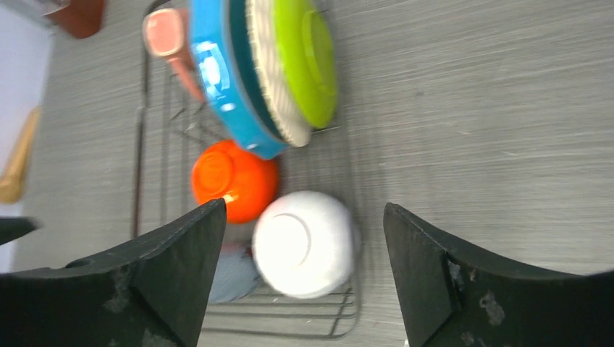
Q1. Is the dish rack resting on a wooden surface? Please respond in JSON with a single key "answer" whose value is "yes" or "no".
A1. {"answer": "yes"}

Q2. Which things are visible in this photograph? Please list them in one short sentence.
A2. The photograph shows a wire rack holding upright plates, bowls and other dishes on a wooden surface, with two black gripper fingers in the foreground.

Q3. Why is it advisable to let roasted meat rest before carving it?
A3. Resting allows the juices to redistribute, so that the meat loses less moisture when it is carved.

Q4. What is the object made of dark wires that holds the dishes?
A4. A dish rack

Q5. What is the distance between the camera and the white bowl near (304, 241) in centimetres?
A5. 29.1 cm.

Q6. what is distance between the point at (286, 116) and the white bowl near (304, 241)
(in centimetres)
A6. 11.7 cm.

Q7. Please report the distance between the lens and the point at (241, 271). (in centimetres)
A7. 35.1 cm.

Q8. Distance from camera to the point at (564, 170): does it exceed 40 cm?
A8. No.

